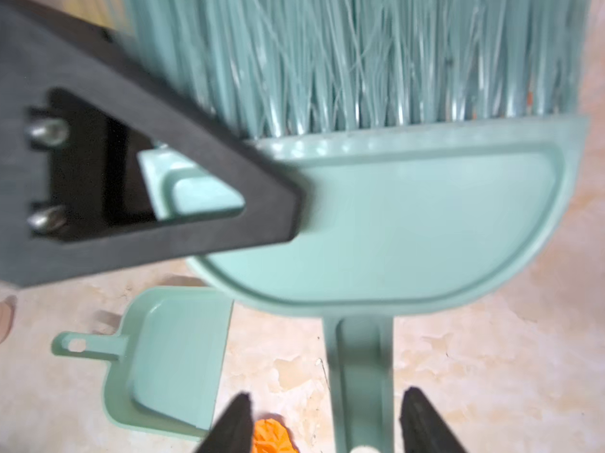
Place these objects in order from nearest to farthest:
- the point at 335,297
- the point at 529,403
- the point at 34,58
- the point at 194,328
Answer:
the point at 34,58, the point at 335,297, the point at 529,403, the point at 194,328

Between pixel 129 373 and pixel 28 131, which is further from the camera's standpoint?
pixel 129 373

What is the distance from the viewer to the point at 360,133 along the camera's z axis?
0.278 feet

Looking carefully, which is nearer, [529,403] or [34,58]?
[34,58]

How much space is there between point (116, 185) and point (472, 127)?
107 millimetres

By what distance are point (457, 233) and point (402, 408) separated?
51 mm

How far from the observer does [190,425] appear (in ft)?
1.151

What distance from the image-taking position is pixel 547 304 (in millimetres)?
267

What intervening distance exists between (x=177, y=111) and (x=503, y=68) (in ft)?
0.271

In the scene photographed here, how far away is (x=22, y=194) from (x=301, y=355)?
288 millimetres

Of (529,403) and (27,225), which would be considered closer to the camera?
(27,225)

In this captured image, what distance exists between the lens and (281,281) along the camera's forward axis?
0.339 feet

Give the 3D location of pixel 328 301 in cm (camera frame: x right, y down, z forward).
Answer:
(0.8, 2.2, 10.3)

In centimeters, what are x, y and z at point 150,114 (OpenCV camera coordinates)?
(-3.8, -2.6, 8.3)

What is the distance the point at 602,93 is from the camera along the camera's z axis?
315 mm

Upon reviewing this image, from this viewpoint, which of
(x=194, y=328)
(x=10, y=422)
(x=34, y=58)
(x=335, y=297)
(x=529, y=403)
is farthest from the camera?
(x=10, y=422)

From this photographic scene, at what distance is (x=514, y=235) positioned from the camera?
87 mm

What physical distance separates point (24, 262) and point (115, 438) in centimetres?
38.1

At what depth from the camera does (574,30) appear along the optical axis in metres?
0.071

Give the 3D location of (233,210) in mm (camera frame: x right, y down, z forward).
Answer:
(-20, -4, 96)

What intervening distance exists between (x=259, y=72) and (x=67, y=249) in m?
0.068

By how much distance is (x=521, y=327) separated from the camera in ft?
0.882

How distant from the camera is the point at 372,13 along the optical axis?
78 millimetres
